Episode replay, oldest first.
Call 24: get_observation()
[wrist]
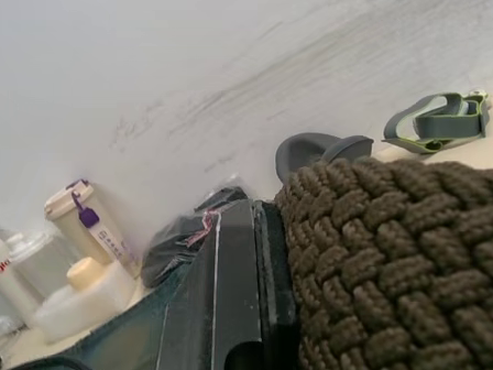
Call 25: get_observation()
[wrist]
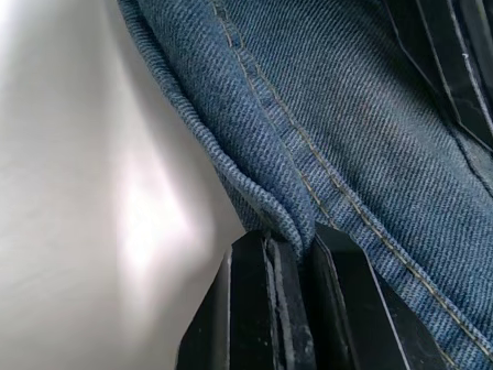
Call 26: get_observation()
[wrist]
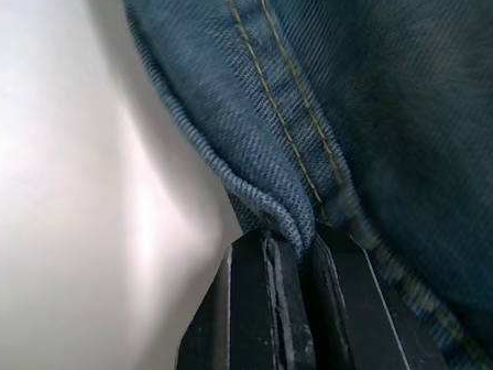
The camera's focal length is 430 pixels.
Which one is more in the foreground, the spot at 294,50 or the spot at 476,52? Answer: The spot at 476,52, I think.
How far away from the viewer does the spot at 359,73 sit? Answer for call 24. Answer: Approximately 70.5 cm.
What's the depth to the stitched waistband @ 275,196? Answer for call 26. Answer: It's 8.3 cm away.
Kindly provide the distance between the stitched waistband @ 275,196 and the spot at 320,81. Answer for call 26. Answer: I'd say 3.2 cm.
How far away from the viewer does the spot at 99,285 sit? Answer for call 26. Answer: Somewhere near 9.2 cm.
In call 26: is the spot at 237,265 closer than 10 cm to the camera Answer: yep
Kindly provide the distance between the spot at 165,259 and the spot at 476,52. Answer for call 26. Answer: Approximately 7.4 cm.
